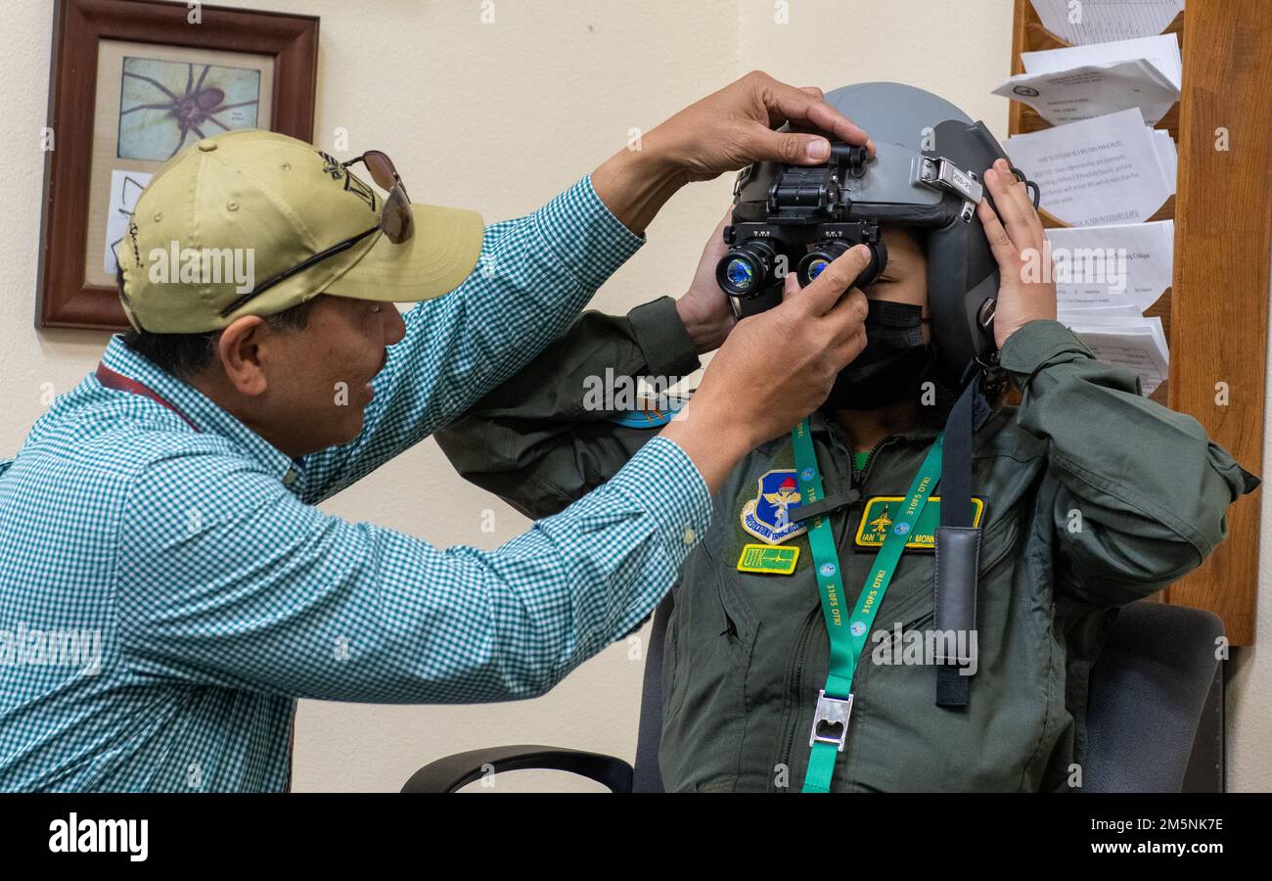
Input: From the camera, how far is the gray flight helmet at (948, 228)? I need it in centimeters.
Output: Looks like 165.3 cm.
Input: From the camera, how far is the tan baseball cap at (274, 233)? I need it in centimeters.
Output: Looks like 148.1 cm.
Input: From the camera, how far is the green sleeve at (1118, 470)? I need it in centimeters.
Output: Looks like 153.9 cm.
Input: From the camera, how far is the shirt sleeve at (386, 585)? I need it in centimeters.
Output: Looks like 142.9 cm.
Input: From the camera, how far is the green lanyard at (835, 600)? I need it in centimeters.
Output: Looks like 165.8 cm.
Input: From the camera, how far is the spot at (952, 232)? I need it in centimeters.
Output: Looks like 165.1 cm.
